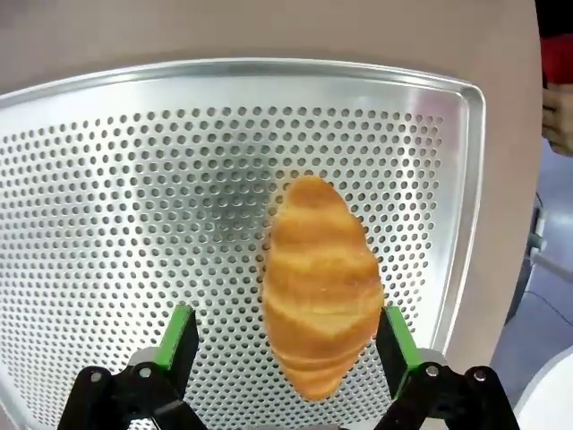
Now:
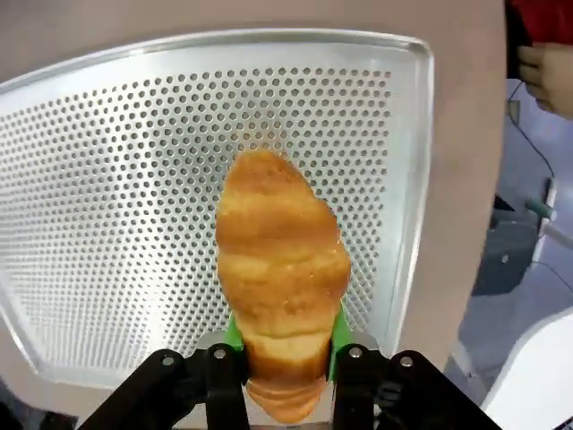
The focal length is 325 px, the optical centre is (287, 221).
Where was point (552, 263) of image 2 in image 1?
[543, 293]
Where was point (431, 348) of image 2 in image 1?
hidden
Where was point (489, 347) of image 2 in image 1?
hidden
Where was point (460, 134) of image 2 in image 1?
[503, 184]
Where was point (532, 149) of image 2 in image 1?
hidden
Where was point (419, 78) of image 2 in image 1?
[471, 124]
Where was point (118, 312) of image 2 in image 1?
hidden
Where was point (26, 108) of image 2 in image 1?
out of view
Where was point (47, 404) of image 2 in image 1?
out of view
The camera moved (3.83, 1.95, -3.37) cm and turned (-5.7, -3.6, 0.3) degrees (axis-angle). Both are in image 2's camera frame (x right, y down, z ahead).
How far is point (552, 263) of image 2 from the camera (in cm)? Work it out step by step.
In image 1: (543, 293)
Lens distortion: too large to triangulate
Depth ≈ 142.4 cm
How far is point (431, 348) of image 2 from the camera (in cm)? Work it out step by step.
In image 1: hidden, so can't triangulate
Depth ≈ 31.2 cm
